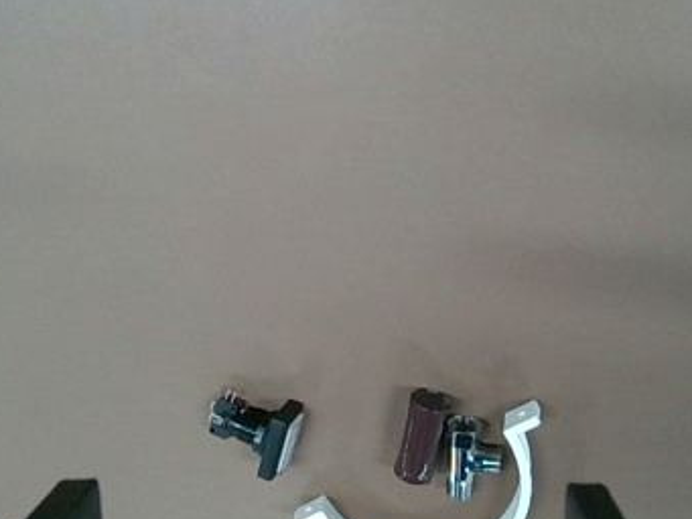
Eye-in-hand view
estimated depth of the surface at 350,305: 54.8 centimeters
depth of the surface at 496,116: 49.4 centimeters
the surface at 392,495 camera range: 58.9 centimeters
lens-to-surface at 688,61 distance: 46.5 centimeters
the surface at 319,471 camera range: 59.2 centimeters
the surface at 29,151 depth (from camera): 55.1 centimeters
